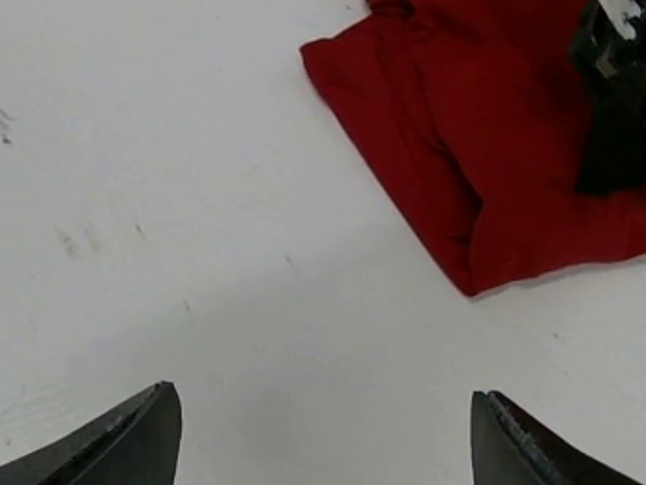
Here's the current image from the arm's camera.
distance camera the surface at (x=366, y=401)
A rough figure will do. 388 millimetres
distance camera the surface at (x=568, y=274)
A rough figure will do. 447 millimetres
distance camera the surface at (x=431, y=220)
A rough figure will do. 441 millimetres
distance camera the surface at (x=476, y=300)
A rough figure will do. 428 millimetres
distance camera the surface at (x=311, y=45)
A rough figure will do. 490 millimetres
